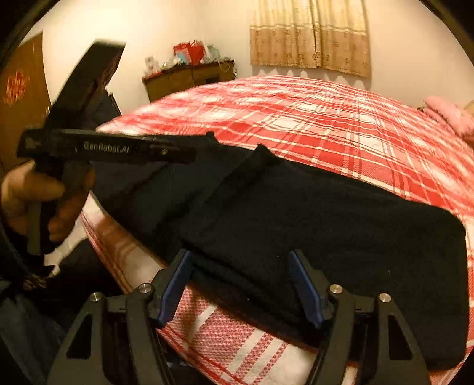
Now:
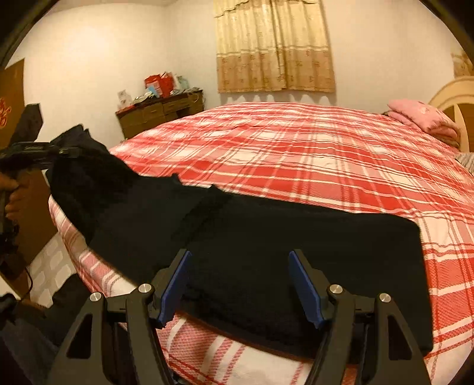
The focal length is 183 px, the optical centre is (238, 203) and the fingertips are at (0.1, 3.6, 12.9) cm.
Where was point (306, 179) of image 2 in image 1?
[356, 155]
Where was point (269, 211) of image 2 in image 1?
[319, 182]
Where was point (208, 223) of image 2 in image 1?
[252, 188]
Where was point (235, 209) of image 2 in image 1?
[282, 177]
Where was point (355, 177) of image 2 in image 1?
[401, 164]
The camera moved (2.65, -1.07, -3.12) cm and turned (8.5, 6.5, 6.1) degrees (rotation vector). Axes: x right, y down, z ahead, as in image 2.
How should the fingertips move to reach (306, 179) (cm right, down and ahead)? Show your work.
Same point in image 1: (356, 155)
Lens distortion: too large to triangulate
Estimated depth ≈ 26.3 cm
Right of the camera ≈ 10.4 cm
Down from the camera ≈ -3.8 cm
Offset = (right, down, depth) - fingertips = (10.4, -3.8, 26.3) - (0.1, 3.6, 12.9) = (10.3, -7.4, 13.4) cm
Would closing now pinch that exact spot? no
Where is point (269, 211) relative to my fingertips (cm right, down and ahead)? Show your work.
Same point in image 1: (319, 182)
Lens distortion: too large to triangulate
Estimated depth ≈ 19.5 cm
Right of the camera = (x - centre x) × depth / focal length = (269 - 238) × 19.5 / 183 = 3.3 cm
Down from the camera = (y - centre y) × depth / focal length = (211 - 203) × 19.5 / 183 = 0.9 cm
Offset = (right, down, depth) - fingertips = (3.3, 0.9, 19.5) - (0.1, 3.6, 12.9) = (3.2, -2.7, 6.6) cm
Would closing now pinch that exact spot? no
